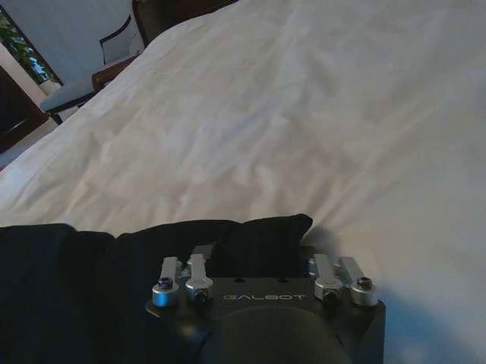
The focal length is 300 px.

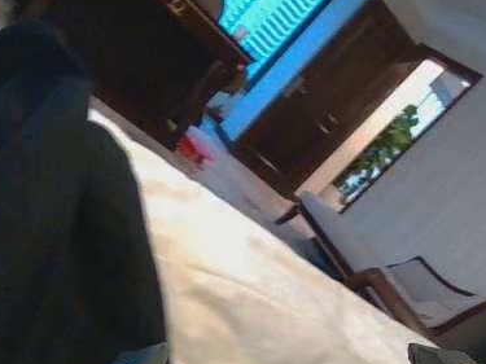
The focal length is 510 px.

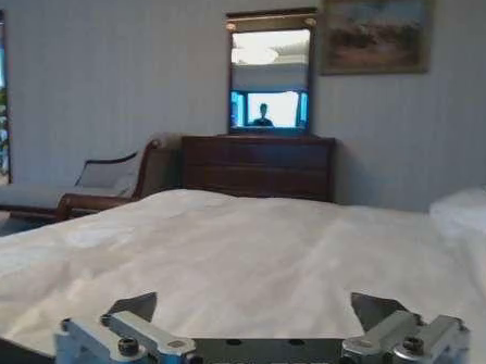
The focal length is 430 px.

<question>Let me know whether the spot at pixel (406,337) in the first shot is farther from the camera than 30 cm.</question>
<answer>nope</answer>
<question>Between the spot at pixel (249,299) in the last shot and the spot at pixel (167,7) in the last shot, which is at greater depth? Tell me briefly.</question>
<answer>Farther: the spot at pixel (167,7) in the last shot</answer>
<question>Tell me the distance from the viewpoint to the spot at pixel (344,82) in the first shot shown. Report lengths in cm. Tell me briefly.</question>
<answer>35.1 cm.</answer>
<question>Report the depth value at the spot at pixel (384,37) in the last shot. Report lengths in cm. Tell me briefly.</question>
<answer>Somewhere near 328.6 cm.</answer>
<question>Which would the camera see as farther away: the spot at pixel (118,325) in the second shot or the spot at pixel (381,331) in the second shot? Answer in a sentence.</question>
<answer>That would be the spot at pixel (381,331) in the second shot.</answer>
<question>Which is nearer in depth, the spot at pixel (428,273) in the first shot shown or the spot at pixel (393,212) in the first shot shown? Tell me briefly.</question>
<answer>the spot at pixel (428,273) in the first shot shown</answer>
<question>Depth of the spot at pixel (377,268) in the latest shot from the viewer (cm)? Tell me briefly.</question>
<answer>Maybe 68.7 cm.</answer>
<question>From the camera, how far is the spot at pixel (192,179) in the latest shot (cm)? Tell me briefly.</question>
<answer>Roughly 326.3 cm from the viewpoint.</answer>
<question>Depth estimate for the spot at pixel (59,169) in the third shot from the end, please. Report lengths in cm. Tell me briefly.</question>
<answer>That's 47.9 cm.</answer>
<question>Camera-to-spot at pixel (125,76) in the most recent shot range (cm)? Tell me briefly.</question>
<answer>The depth is 389.7 cm.</answer>
